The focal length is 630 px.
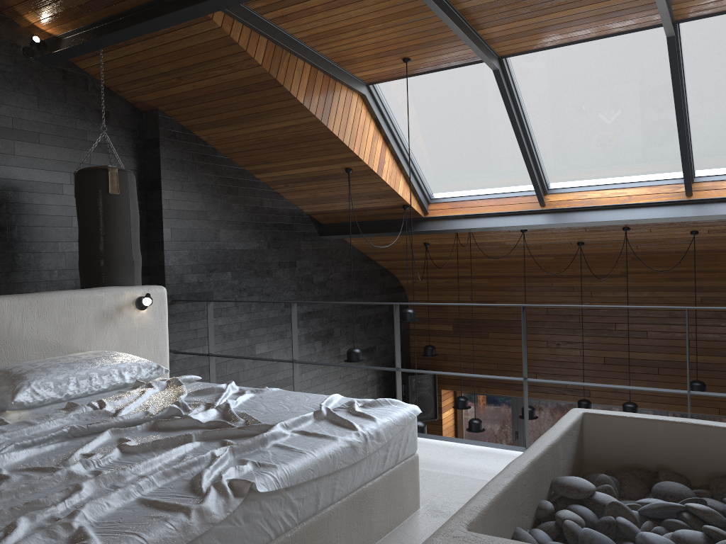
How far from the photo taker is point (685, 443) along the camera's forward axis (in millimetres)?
2386

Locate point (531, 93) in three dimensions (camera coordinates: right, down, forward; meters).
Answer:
(1.49, -1.56, 5.55)

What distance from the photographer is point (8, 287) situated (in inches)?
182

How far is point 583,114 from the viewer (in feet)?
18.2

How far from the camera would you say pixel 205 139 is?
6038 mm

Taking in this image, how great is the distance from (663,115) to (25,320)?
4990 millimetres

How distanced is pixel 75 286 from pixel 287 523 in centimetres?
391

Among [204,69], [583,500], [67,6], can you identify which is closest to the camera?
[583,500]

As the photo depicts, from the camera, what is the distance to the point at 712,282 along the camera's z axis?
7.26 m

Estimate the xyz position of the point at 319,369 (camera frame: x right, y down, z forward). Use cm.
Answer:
(-53, 120, 761)

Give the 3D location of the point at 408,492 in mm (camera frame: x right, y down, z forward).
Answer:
(179, 881, 2495)

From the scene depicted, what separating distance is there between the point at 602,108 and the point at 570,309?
3527mm

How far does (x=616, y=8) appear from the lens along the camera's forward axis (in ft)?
14.4

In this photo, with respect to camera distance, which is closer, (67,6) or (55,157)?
(67,6)

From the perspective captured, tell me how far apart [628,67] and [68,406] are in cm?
469

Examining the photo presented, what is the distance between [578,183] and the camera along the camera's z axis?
6.20 metres

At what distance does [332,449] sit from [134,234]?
3.10 metres

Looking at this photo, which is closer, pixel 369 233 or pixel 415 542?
pixel 415 542

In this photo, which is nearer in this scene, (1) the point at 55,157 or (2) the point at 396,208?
(1) the point at 55,157

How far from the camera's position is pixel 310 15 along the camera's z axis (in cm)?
463

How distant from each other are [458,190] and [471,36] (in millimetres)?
2289

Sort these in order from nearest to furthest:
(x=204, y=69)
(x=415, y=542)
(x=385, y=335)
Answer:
1. (x=415, y=542)
2. (x=204, y=69)
3. (x=385, y=335)

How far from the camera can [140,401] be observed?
277 cm
